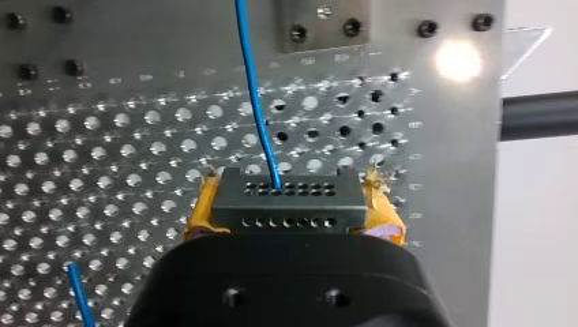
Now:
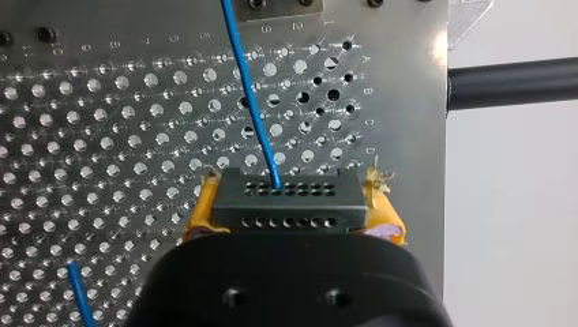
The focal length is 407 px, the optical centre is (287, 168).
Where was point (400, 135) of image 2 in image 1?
[449, 171]
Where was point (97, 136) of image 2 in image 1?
[124, 173]
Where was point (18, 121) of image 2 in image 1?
[40, 158]
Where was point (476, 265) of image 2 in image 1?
[526, 305]
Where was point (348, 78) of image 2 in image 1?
[393, 111]
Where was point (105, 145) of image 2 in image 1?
[133, 181]
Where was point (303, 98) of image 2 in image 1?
[344, 132]
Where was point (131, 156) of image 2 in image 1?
[160, 192]
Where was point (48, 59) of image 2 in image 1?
[74, 93]
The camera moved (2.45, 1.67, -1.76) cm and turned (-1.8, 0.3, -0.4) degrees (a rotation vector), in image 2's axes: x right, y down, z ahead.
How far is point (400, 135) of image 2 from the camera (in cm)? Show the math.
Match in image 1: (449, 171)
Lens distortion: small
Without the rotation = (449, 171) rotated by (1.8, -0.3, 0.4) degrees = (447, 159)
Parallax in x = 447 - 400 = 47 px
Pixels from centre = 447 - 287 = 160 px
Depth = (focal length · move right - pixels from centre · move ahead) / parallax = (407 · 2.45 - 160 · (-1.76)) / 47 = (997.15 - (-281.6)) / 47 = 1278.75 / 47 = 27.2 cm
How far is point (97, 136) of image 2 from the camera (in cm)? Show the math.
Match in image 1: (124, 173)
Lens distortion: small
Without the rotation = (124, 173) rotated by (1.8, -0.3, 0.4) degrees = (122, 159)
Parallax in x = 122 - 97 = 25 px
Pixels from centre = 122 - 287 = -165 px
Depth = (focal length · move right - pixels from centre · move ahead) / parallax = (407 · 2.45 - (-165) · (-1.76)) / 25 = (997.15 - 290.4) / 25 = 706.75 / 25 = 28.3 cm
